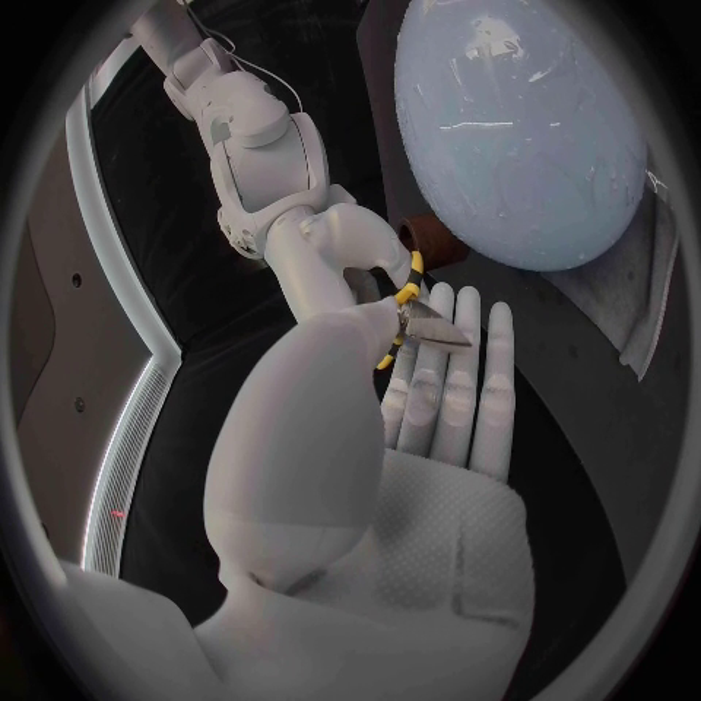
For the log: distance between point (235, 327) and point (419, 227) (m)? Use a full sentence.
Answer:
The distance separating point (235, 327) and point (419, 227) is roughly 1.279 metres.
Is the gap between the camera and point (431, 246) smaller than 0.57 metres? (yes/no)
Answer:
Yes
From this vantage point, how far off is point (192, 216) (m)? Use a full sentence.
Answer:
The depth of point (192, 216) is 0.818 metres.
